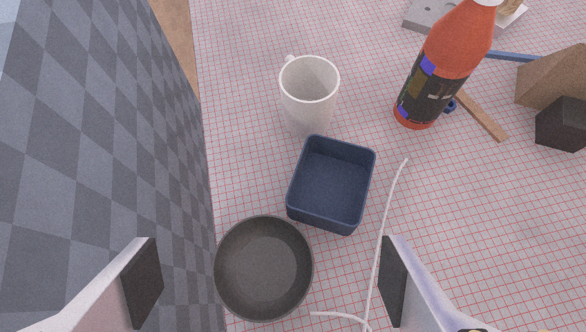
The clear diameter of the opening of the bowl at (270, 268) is 4 in.
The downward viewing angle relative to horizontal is 65°.
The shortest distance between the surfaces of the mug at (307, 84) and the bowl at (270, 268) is 5 in.
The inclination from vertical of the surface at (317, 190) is 90°.
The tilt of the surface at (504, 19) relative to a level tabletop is 0°.
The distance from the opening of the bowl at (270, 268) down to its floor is 1 in.
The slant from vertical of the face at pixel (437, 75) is 0°.
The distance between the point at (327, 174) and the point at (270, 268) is 5 in.
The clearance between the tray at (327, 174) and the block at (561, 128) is 9 in.
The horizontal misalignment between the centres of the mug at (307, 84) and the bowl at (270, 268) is 8 in.
